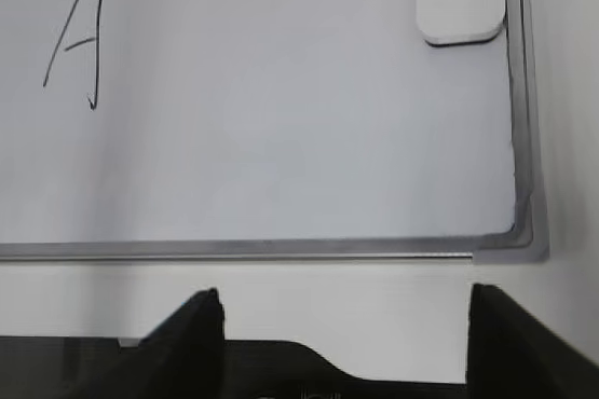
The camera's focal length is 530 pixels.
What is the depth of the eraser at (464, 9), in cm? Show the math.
Real size: about 6.3 cm
Edge pixels: (416, 9), (504, 9)
Size in the image = 504 - 416 = 88 px
Depth = focal length * real size / size in the image = 530 * 6.3 / 88 = 37.9 cm
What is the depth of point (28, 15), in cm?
52.0
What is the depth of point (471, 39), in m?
0.38
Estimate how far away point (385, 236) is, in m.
0.37
